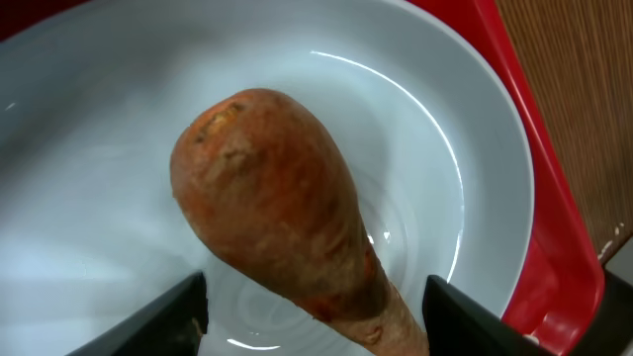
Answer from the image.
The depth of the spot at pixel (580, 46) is 12.7 centimeters.
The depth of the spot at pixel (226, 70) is 8.1 centimeters.
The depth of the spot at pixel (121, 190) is 8.2 centimeters.
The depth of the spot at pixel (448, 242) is 13.3 centimeters.
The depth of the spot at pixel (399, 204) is 11.8 centimeters.
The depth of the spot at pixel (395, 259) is 12.9 centimeters.
